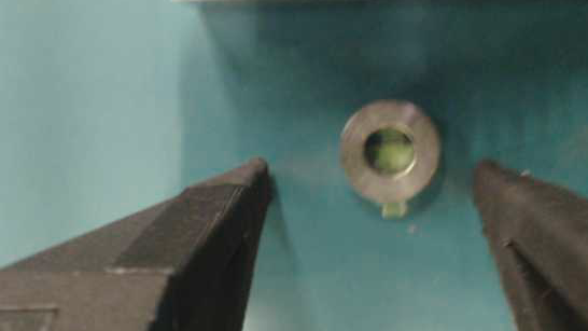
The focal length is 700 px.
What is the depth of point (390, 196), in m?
0.16
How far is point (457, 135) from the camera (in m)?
0.17
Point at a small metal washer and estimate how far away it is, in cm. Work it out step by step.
Pixel: (383, 189)
Opposite edges: (390, 100), (390, 203)
Apparent size = 203 - 100 = 103 px
Actual size ≈ 2.4 cm
Depth = focal length × actual size / apparent size = 700 × 2.4 / 103 = 16.3 cm
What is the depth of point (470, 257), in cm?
16.8
